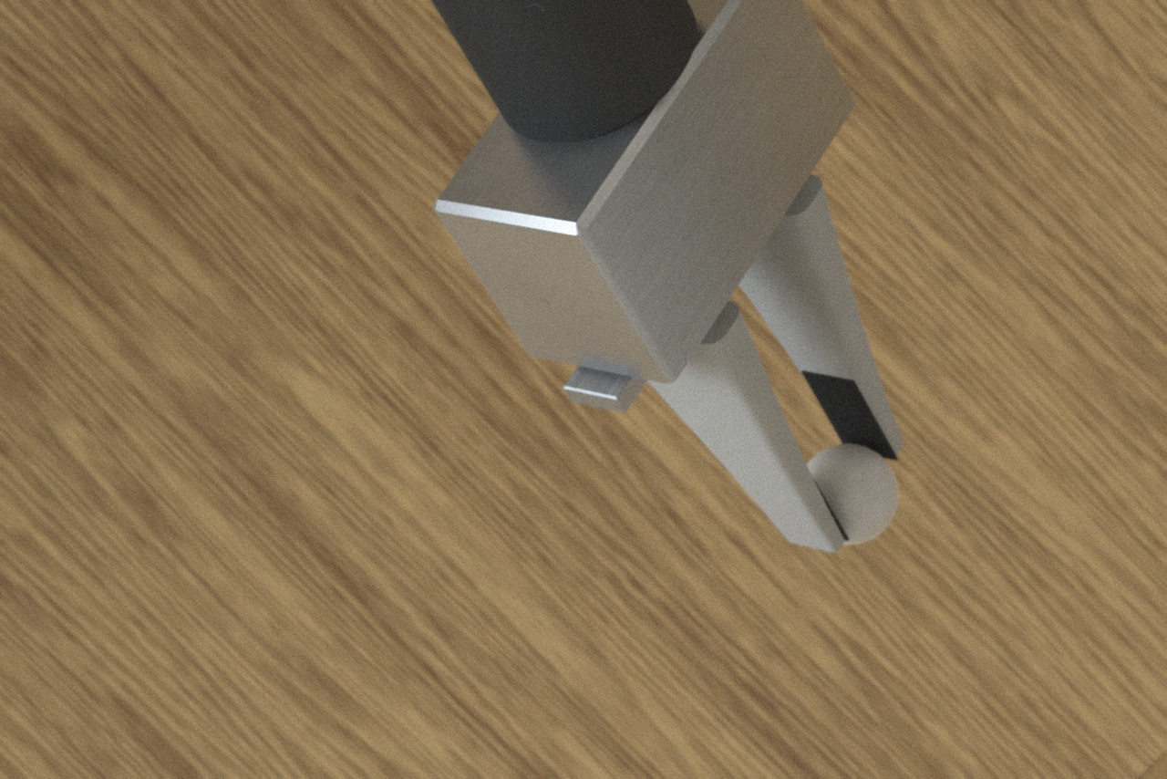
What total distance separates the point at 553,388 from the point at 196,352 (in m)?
0.129

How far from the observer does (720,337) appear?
803mm

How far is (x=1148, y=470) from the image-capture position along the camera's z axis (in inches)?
47.94

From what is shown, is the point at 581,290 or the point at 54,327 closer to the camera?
the point at 581,290

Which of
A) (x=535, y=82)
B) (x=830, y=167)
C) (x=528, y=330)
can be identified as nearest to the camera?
(x=535, y=82)

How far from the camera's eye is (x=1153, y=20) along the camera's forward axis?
1215 millimetres

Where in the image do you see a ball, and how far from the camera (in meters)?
(856, 489), 0.877 meters

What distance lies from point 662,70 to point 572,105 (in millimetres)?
22

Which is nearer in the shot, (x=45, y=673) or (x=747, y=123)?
(x=747, y=123)

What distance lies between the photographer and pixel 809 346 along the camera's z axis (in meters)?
0.867

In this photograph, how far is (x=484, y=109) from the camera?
1216 millimetres

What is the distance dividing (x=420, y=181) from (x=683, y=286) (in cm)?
44.2

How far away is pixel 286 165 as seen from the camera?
1.216m

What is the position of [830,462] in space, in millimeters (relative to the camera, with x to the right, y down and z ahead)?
(64, 19, 881)

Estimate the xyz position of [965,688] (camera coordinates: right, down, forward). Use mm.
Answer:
(137, 107, 1219)

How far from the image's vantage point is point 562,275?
0.773 metres

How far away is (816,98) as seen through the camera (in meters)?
0.812

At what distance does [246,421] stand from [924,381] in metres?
0.244
